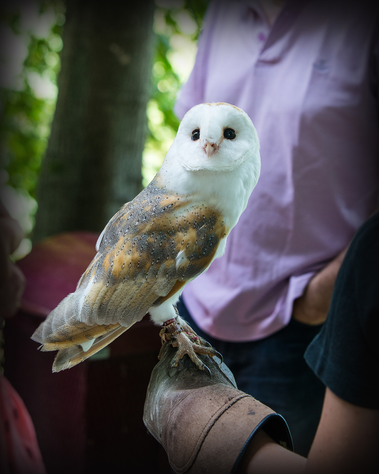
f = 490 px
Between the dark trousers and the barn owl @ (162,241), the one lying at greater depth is the dark trousers.
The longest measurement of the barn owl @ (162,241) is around 33cm.
